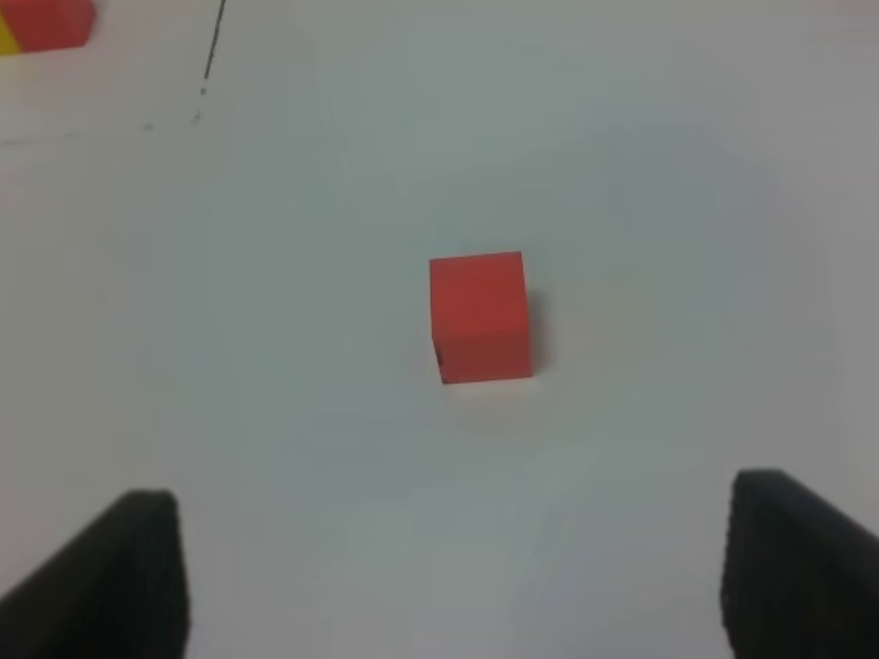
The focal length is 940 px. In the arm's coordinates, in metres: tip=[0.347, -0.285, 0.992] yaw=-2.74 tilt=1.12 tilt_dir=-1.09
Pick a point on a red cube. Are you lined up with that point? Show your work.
Red cube: at (482, 317)
Going straight down, the gripper lands: below the picture
Error right in the picture ≈ 0.004 m
Error up in the picture ≈ 0.176 m
Picture right, in the arm's axes = (cos(yaw), sin(yaw)) = (cos(-2.74), sin(-2.74)) = (-0.920, -0.391)
Picture up, in the arm's axes = (-sin(yaw), cos(yaw)) = (0.391, -0.920)
Move = error right · picture right + error up · picture up = 0.004 · (-0.920, -0.391) + 0.176 · (0.391, -0.920) = (0.065, -0.163) m
Target = tip + move = (0.347, -0.285) + (0.065, -0.163) = (0.412, -0.448) m
Distance to move = √(0.065² + (-0.163)²) = 0.175 m
Lined up (within 0.02 m)? 0.175 ≥ 0.02, so no
